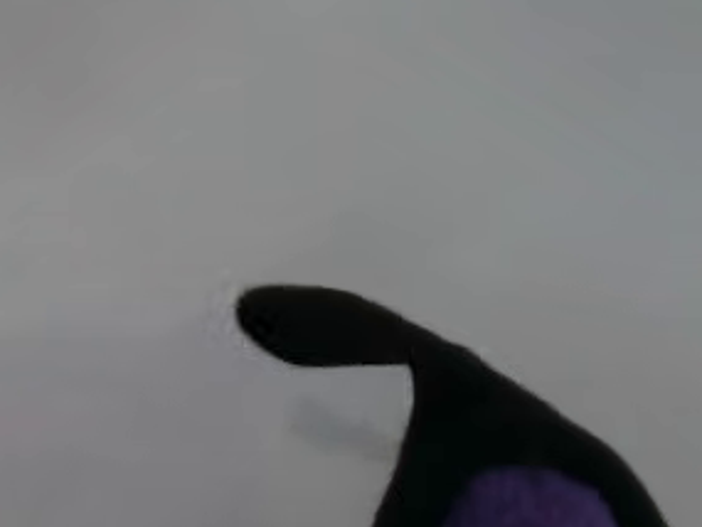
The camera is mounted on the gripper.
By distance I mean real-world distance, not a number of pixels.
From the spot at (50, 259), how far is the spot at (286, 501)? ~6.4 centimetres
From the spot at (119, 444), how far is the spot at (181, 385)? ~1.6 centimetres
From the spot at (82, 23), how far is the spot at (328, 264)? ~8.2 centimetres
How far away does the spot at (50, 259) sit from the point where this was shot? ~27.0 centimetres
